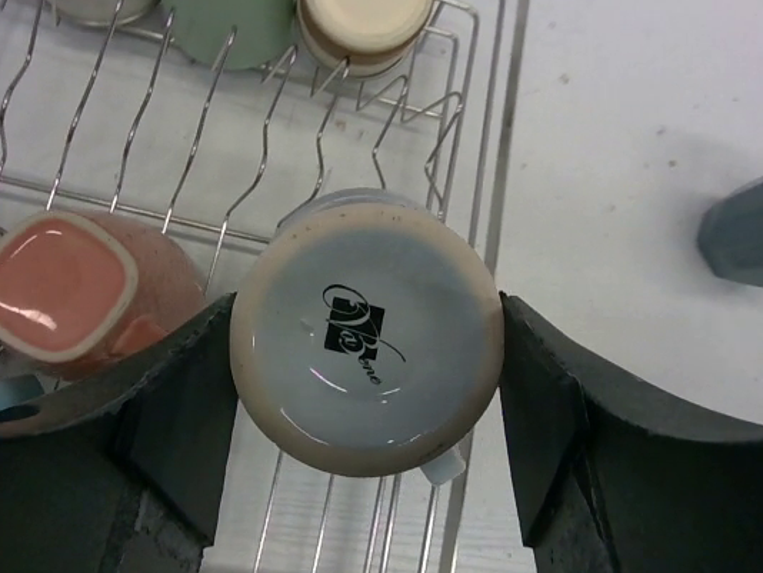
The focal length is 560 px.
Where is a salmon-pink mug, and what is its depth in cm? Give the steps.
Location: (79, 289)
Opposite edges: (2, 340), (160, 234)
Apparent size = √((160 − 2)² + (340 − 234)²) = 190 px
True size ≈ 7.2 cm
Depth = focal length × true size / apparent size = 560 × 7.2 / 190 = 21.2 cm
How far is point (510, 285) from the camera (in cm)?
38.0
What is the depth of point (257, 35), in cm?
30.4
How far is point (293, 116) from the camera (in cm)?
36.7
